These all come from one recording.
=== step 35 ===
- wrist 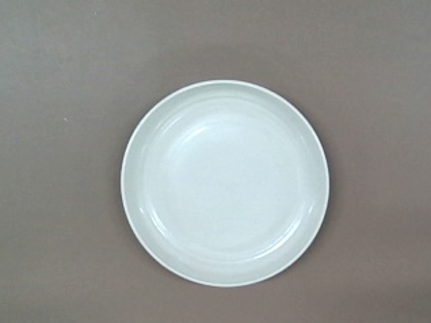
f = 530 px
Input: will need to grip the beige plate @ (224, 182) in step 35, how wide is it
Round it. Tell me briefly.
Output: roughly 20 cm
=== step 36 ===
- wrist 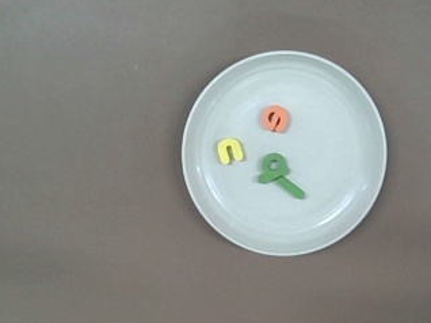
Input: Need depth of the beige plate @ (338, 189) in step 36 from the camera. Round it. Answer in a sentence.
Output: Its depth is about 53 cm.
